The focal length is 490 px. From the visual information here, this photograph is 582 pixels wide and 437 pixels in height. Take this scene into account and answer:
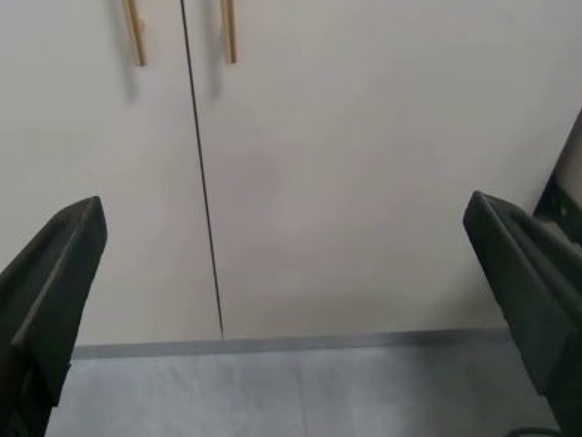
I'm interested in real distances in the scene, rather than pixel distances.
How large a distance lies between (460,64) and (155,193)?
339 millimetres

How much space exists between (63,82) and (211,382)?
54.7 cm

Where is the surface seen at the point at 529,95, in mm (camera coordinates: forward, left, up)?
(513, -241, 124)

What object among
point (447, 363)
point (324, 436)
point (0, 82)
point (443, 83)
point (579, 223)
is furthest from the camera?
point (447, 363)

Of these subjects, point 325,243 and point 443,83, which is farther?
point 325,243

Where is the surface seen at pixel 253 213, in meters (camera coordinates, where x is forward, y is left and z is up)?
(0.569, 0.045, 0.006)

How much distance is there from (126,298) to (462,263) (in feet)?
1.495

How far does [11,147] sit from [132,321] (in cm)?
30.5

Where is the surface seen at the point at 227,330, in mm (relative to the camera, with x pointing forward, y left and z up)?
(714, 95, -168)

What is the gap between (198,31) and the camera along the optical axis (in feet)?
1.393

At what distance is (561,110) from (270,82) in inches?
12.15

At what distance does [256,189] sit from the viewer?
546 millimetres

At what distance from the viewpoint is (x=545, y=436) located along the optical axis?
2.467ft

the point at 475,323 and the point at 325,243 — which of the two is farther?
the point at 475,323

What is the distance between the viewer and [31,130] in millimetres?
458

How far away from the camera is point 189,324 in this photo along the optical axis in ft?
2.271

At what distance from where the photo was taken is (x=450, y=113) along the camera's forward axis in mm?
513

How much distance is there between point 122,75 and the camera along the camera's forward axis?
0.438 meters

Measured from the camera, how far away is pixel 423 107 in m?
0.505

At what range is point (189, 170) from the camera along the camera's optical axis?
0.517 metres

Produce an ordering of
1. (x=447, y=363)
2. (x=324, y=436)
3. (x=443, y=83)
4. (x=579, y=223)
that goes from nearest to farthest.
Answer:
(x=443, y=83) → (x=579, y=223) → (x=324, y=436) → (x=447, y=363)

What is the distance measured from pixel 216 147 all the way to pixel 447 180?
26.8cm

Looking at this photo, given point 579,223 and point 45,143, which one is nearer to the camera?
point 45,143
